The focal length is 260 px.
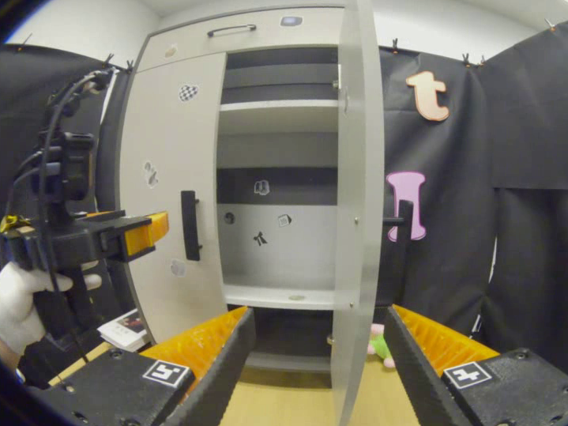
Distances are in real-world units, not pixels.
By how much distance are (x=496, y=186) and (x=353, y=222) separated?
88.3 centimetres

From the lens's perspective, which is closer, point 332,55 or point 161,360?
point 161,360

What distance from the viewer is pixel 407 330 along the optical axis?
10.5cm

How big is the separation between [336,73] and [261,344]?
0.805 m

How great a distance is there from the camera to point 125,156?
1.429ft

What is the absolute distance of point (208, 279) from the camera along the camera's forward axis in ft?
1.487

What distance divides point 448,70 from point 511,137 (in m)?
0.434

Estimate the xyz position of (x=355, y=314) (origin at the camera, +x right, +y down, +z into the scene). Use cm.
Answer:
(5.9, 9.9, 19.3)

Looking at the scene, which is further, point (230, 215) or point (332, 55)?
point (230, 215)

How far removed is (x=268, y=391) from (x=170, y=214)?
0.542m

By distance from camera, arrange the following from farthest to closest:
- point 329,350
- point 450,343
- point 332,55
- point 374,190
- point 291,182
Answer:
point 291,182 → point 329,350 → point 332,55 → point 374,190 → point 450,343

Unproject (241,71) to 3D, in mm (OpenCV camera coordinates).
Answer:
(-114, -380, 514)

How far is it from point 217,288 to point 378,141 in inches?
16.32

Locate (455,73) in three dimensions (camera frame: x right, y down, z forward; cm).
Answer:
(70.6, -69.6, 74.2)

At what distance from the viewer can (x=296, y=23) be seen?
14.41 inches

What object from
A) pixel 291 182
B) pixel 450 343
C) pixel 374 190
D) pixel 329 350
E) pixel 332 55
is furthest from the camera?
pixel 291 182

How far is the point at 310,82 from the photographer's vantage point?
0.607 meters

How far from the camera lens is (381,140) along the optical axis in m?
0.160

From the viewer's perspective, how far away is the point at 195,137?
414 mm

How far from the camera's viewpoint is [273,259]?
2.431ft

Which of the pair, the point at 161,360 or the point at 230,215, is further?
the point at 230,215

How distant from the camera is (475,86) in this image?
72.4cm

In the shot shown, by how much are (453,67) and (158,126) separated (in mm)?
1143
